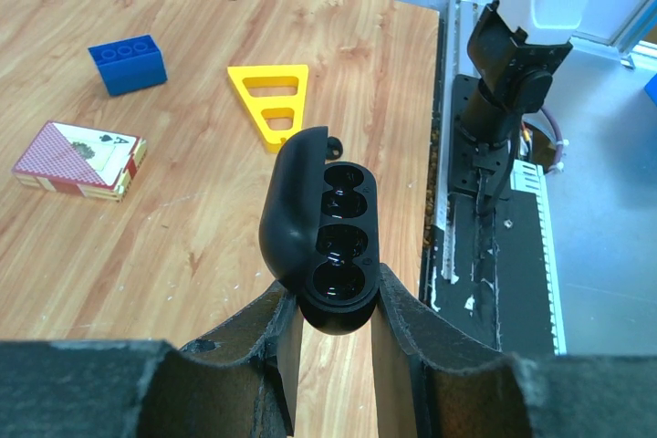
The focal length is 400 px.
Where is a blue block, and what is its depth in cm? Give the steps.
Position in the image: (127, 58)
Edges: (100, 72), (161, 56)
Apparent size = √((161 − 100)² + (72 − 56)²) = 63 px
Physical size ≈ 6.3 cm
Distance = focal length × physical size ÷ apparent size = 400 × 6.3 ÷ 63 = 40.0 cm
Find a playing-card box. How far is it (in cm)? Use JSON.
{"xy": [78, 160], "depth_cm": 35.8}
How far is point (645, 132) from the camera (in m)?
0.548
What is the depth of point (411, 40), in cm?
57.5
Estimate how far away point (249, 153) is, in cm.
41.9
